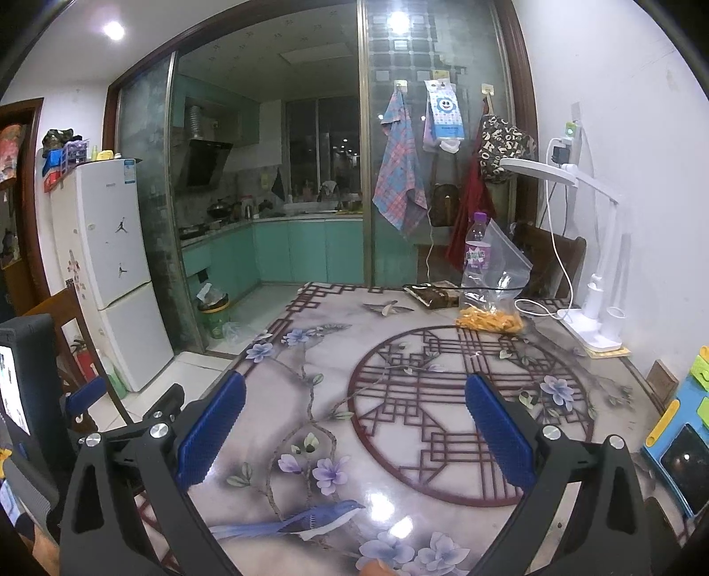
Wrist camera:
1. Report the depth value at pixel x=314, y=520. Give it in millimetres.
Its depth is about 217 mm.
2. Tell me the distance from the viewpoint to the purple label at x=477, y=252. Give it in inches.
Depth: 22.7 in.
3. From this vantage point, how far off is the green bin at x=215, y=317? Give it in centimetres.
The green bin at x=215, y=317 sits about 188.8 cm away.
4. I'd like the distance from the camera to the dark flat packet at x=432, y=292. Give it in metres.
Roughly 0.707 m.
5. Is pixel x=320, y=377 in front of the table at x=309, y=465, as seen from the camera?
no
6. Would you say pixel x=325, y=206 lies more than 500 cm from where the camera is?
no
